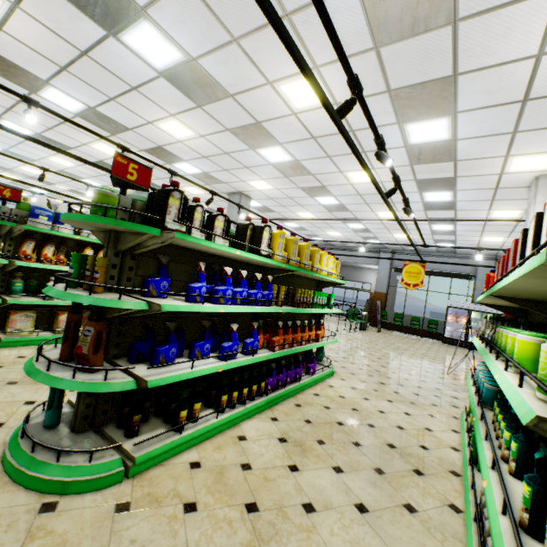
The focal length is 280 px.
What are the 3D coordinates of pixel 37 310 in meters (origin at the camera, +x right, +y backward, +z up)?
(-4.17, -4.88, -0.66)

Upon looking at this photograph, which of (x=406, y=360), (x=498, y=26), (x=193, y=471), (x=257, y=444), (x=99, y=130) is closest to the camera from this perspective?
(x=193, y=471)

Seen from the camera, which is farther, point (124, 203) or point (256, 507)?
point (124, 203)

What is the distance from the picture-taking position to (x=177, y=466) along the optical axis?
233 cm

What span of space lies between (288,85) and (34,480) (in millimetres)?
5702

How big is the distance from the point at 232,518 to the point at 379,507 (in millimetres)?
1207

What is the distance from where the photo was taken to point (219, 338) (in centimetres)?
339

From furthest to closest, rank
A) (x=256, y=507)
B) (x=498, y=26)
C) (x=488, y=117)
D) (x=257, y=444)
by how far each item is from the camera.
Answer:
(x=488, y=117), (x=498, y=26), (x=257, y=444), (x=256, y=507)

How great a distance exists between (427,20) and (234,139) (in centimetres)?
452

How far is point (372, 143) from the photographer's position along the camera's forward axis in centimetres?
604

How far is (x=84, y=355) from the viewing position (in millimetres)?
2129

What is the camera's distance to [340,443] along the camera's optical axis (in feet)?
10.2

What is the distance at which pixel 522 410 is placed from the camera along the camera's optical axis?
106cm

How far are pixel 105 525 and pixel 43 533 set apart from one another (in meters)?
0.32

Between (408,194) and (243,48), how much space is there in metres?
6.41

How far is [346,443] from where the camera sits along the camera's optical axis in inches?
123

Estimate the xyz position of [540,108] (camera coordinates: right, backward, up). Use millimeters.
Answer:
(4149, -4308, 2564)

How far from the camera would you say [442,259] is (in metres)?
16.0

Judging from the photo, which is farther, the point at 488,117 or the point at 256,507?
the point at 488,117

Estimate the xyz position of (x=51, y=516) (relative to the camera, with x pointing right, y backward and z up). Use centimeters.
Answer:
(-138, -171, -151)

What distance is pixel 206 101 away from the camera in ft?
18.0

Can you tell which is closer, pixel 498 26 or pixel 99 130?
pixel 498 26

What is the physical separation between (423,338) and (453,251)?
16.7 feet
